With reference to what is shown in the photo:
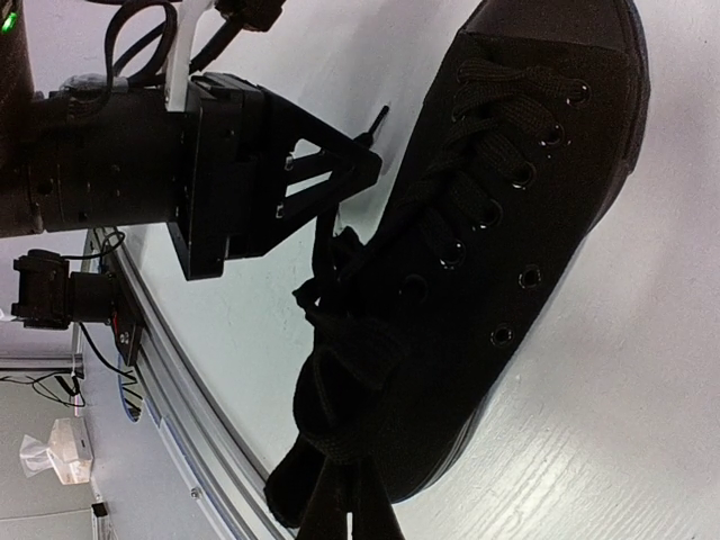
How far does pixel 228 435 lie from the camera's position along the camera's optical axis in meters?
0.272

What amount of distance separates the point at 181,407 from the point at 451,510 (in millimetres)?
252

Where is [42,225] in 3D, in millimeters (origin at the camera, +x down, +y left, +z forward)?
(-17, 115, 111)

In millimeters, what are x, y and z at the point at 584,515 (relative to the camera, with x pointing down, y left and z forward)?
(100, -95, 117)

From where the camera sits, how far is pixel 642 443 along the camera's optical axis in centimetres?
10.8

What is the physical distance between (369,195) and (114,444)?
1.765 feet

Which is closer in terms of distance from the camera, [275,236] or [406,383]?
[406,383]

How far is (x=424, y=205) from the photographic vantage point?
11.6 cm

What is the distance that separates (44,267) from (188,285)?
192 mm

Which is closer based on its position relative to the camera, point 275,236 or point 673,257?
point 673,257

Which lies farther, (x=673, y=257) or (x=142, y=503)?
(x=142, y=503)

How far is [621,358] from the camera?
0.119 metres

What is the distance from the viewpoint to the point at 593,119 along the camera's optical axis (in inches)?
3.81

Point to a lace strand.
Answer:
[330,451]

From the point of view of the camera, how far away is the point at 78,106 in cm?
10.5

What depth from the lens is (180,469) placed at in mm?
301

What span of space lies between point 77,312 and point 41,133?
37.0 cm

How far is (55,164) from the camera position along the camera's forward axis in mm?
102
